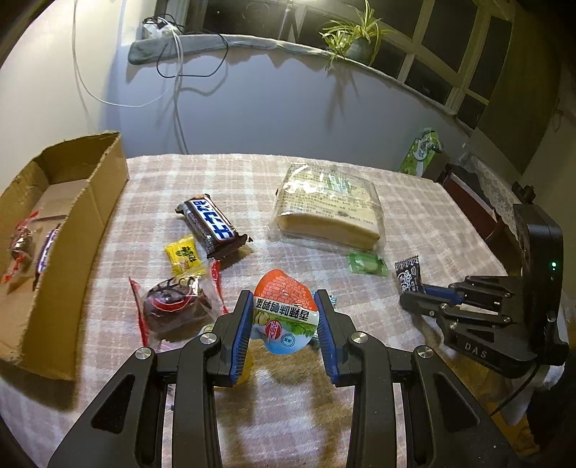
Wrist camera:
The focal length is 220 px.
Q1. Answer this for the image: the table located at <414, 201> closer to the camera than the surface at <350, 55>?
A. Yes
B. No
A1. A

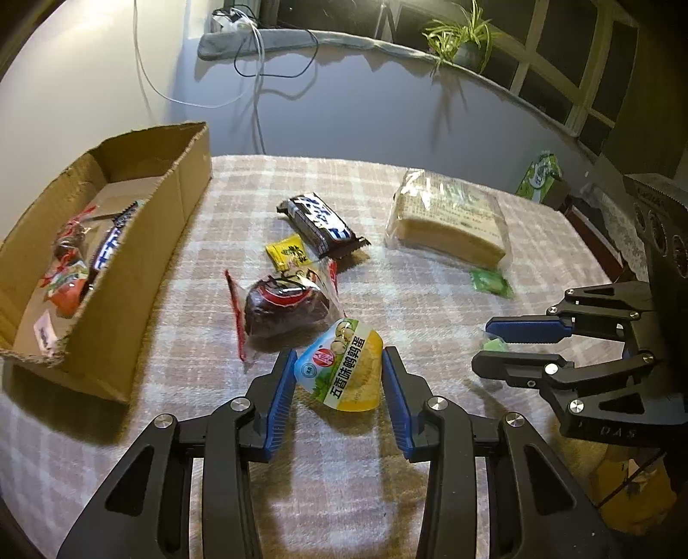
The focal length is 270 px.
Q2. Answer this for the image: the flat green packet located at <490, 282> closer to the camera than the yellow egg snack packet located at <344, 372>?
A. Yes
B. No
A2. B

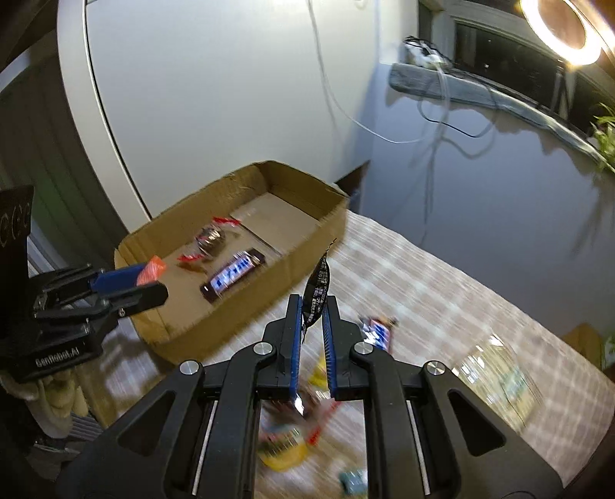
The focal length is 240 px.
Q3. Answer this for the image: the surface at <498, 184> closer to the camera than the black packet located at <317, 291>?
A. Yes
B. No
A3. B

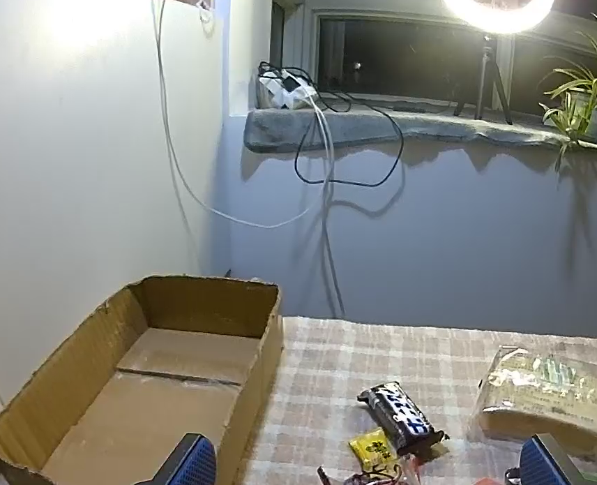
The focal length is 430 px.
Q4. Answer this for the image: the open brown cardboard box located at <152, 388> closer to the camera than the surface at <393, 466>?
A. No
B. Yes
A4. A

